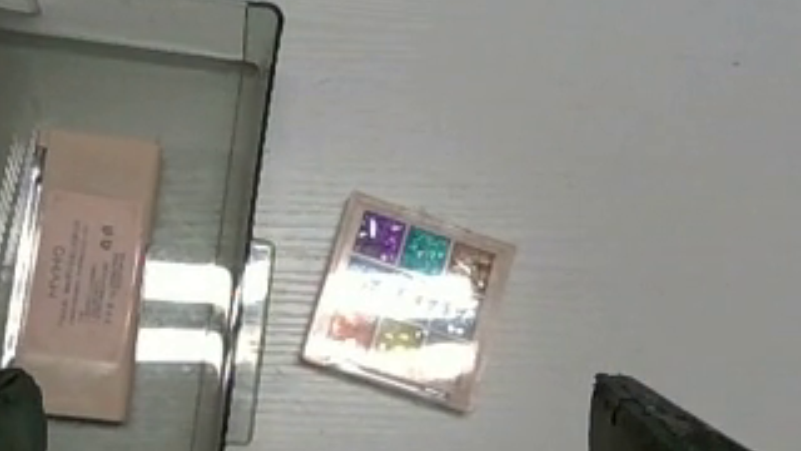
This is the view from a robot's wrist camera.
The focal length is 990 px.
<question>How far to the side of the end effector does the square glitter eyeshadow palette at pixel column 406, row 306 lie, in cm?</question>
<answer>Around 2.8 centimetres right.</answer>
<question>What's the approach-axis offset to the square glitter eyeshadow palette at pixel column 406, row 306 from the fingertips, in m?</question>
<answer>0.161 metres forward.</answer>
